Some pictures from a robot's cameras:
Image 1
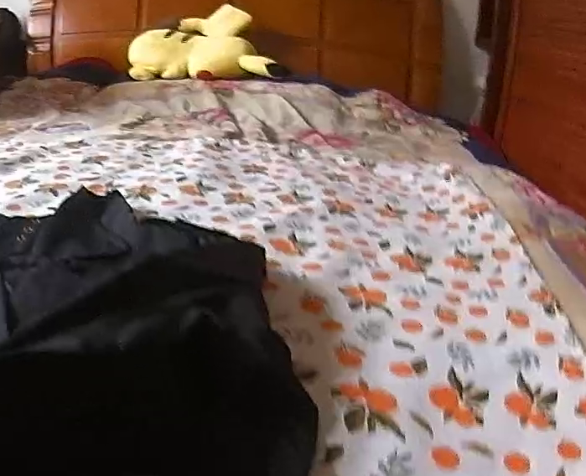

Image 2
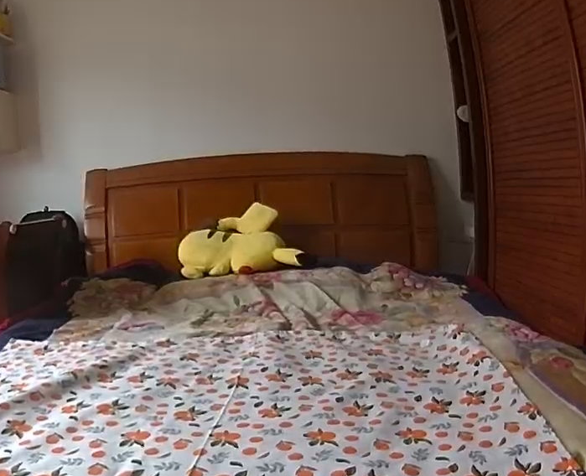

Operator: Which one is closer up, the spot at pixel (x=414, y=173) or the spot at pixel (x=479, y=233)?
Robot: The closer one is the spot at pixel (x=479, y=233).
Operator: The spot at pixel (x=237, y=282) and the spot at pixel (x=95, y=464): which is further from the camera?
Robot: Probably the spot at pixel (x=237, y=282).
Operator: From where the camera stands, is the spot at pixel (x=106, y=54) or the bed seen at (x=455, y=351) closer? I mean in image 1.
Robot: The nearer one is the bed seen at (x=455, y=351).
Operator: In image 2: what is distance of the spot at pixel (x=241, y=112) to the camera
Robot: 7.4 ft.
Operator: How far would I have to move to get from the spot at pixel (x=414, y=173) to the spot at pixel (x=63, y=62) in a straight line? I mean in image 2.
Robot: Just about 5.5 ft.
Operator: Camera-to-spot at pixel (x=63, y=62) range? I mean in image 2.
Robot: Somewhere near 7.3 ft.
